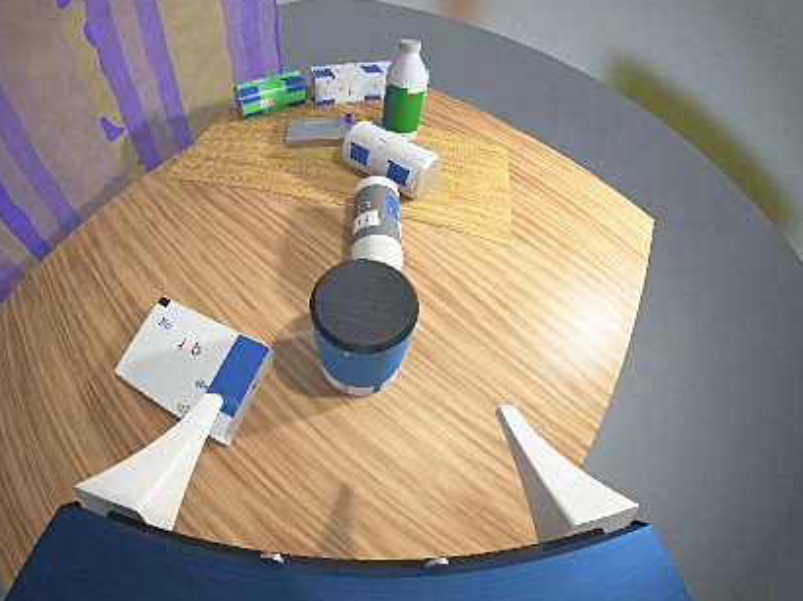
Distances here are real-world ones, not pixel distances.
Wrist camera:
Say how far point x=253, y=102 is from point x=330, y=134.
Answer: 15.6 cm
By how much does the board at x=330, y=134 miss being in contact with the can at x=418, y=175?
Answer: 2.3 cm
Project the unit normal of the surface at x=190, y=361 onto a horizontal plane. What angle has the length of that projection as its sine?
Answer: 0 degrees
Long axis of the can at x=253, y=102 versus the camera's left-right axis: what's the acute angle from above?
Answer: 29 degrees
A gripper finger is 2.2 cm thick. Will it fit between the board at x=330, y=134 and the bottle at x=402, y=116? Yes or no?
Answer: yes
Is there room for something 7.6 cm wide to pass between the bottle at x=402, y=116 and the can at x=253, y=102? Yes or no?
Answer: yes
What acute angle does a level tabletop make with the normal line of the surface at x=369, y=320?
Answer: 90 degrees
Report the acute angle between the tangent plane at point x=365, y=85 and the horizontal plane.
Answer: 90 degrees
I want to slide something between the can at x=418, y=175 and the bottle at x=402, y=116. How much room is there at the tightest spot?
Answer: 4.9 cm
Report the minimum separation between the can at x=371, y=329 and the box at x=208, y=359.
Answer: 4.4 cm
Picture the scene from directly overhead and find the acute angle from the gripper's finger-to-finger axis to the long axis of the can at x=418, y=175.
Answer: 38 degrees
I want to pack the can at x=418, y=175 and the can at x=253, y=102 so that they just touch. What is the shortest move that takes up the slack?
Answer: 17.7 cm
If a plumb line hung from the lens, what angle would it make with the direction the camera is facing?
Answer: 32 degrees
